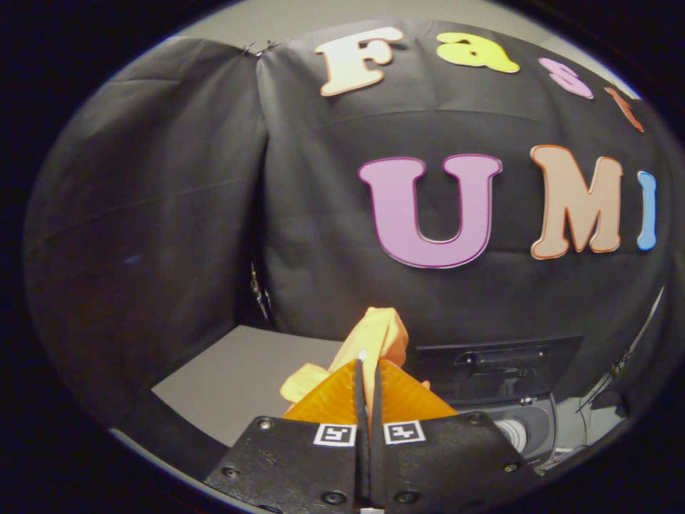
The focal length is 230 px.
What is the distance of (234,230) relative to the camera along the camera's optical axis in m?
0.59

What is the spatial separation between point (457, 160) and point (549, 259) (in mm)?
351

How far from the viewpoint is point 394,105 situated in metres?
0.45

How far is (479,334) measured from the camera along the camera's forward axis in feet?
1.72

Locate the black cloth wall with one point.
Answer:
(144,214)

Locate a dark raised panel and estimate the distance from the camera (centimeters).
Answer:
(501, 368), 31.4 centimeters

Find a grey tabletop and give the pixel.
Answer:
[230,385]

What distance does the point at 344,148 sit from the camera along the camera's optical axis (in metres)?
0.53

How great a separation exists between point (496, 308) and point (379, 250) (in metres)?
0.35

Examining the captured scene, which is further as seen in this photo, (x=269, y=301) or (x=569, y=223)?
(x=269, y=301)

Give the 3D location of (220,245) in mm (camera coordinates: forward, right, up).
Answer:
(559, -325, 38)

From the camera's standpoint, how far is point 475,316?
0.52m

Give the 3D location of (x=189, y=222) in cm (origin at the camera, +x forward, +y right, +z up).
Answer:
(48.8, -38.5, 10.1)

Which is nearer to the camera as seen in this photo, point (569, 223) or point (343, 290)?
point (569, 223)

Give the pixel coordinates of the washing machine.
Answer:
(529, 428)

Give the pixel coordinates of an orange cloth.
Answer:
(376, 335)

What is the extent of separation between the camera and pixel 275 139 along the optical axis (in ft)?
1.95

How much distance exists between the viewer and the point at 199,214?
0.51 meters

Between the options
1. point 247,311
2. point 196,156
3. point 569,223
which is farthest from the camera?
point 247,311

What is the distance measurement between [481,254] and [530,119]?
0.42 meters

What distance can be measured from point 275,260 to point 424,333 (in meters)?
0.49

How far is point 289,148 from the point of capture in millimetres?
587
